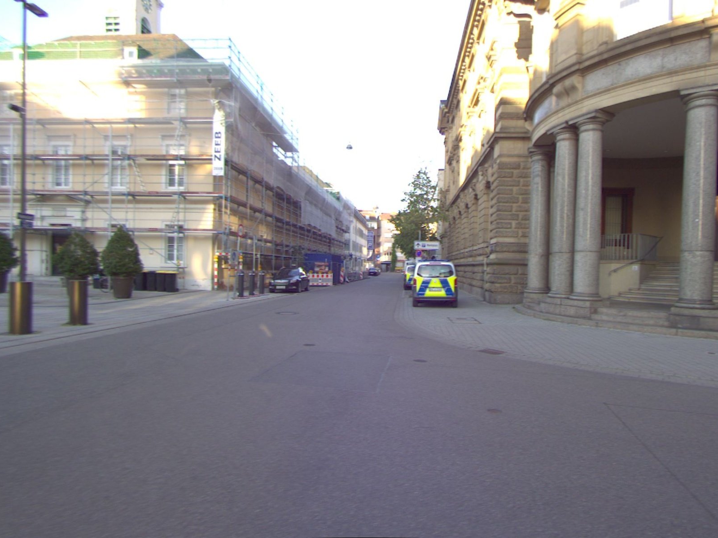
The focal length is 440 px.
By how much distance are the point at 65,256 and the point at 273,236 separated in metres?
21.0

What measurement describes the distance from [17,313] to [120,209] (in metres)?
19.8

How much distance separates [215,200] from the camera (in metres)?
26.4

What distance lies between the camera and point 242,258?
3174 centimetres

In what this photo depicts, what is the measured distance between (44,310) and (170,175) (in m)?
15.2

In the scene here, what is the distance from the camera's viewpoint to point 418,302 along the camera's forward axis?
19063 millimetres

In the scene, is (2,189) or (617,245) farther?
(2,189)

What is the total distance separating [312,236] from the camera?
184 feet

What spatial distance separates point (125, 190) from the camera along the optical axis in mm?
25417

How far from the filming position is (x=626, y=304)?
12.7m

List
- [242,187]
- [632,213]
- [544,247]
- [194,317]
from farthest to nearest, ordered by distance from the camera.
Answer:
[242,187], [632,213], [544,247], [194,317]

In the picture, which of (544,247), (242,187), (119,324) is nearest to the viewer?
(119,324)

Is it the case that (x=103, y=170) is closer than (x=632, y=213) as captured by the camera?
No

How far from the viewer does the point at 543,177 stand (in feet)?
54.3

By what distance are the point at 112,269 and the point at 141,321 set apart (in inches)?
395

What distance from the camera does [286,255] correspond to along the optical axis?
1473 inches

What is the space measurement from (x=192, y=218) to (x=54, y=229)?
8793 millimetres

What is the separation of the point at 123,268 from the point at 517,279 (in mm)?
17299

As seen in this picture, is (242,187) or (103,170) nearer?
(103,170)

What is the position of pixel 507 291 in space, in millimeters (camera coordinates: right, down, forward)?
(6715, 962, 19734)

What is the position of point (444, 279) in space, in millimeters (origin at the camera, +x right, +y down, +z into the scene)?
(3504, 409, 17895)

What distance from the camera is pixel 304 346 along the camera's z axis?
846 centimetres

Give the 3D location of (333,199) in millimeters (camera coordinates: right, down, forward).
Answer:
(-3439, -9072, 59773)
